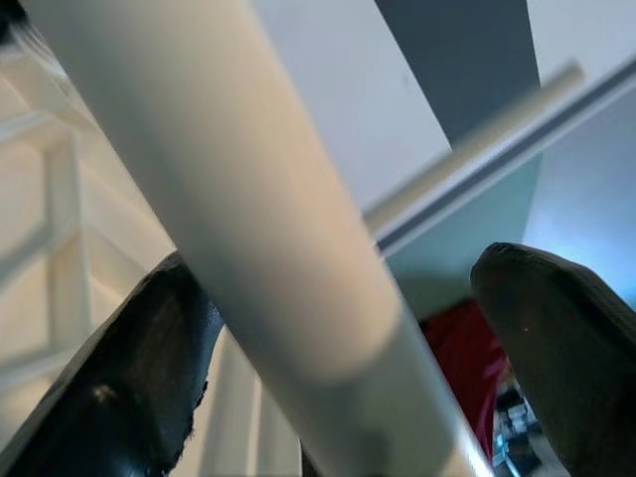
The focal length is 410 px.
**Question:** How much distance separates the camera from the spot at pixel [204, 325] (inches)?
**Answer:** 2.9 inches

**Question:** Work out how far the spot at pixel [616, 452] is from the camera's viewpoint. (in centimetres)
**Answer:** 6.1 centimetres

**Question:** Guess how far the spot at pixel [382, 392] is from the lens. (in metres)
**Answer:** 0.070 metres

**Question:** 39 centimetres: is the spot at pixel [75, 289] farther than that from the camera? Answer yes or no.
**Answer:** no

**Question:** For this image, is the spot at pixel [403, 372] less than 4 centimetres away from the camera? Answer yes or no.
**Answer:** no

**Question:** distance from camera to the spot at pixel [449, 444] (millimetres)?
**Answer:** 78 millimetres

